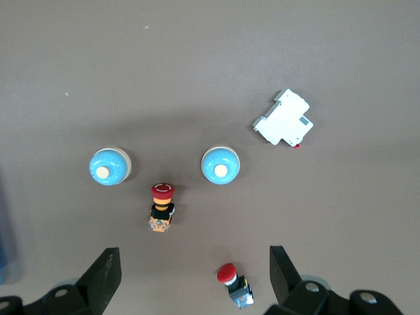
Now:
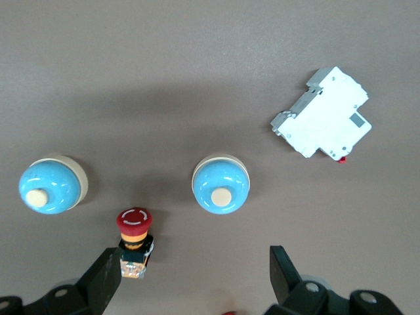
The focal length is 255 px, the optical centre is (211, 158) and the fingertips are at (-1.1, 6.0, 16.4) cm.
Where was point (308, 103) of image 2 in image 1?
[273, 110]
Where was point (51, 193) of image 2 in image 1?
[111, 170]
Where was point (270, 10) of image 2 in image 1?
[249, 55]
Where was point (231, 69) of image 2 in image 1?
[226, 91]
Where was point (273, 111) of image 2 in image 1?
[254, 116]
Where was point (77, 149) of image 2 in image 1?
[125, 143]
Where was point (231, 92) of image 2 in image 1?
[226, 105]
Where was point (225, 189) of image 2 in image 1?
[223, 165]
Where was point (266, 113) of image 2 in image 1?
[249, 118]
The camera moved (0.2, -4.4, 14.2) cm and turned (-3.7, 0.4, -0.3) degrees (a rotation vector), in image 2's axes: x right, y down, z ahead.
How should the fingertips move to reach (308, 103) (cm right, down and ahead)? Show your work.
Same point in image 1: (273, 110)
Lens distortion: small
Without the rotation = (273, 110) rotated by (3.7, -0.4, 0.3) degrees = (272, 93)
Shift in x = 272 - 308 = -36 px
Pixels from centre = 272 - 211 = 61 px
Depth = (focal length × move right - pixels from centre × move ahead) / shift = (255 × 0.2 - 61 × 14.2) / (-36) = (51 - 866.2) / (-36) = -815.2 / (-36) = 22.6 cm
Right of the camera = (x - centre x) × depth / focal length = (308 - 211) × 22.6 / 255 = 8.6 cm
Down from the camera = (y - centre y) × depth / focal length = (103 - 158) × 22.6 / 255 = -4.9 cm
From the fingertips = (right, down, depth) - fingertips = (8.6, -4.9, 22.6) - (-1.1, 6.0, 16.4) = (9.7, -10.9, 6.2) cm
Between the fingers? no
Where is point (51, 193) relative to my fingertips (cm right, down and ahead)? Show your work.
Same point in image 1: (111, 170)
Lens distortion: small
Without the rotation = (111, 170) rotated by (3.7, -0.4, 0.3) degrees = (109, 153)
Shift in x = 109 - 51 = 58 px
Pixels from centre = 109 - 211 = -102 px
Depth = (focal length × move right - pixels from centre × move ahead) / shift = (255 × 0.2 - (-102) × 14.2) / 58 = (51 - (-1448.4)) / 58 = 1499.4 / 58 = 25.9 cm
Right of the camera ≈ -16.5 cm
Down from the camera ≈ 3.6 cm
From the fingertips = (right, down, depth) - fingertips = (-16.5, 3.6, 25.9) - (-1.1, 6.0, 16.4) = (-15.4, -2.4, 9.5) cm
Between the fingers? no
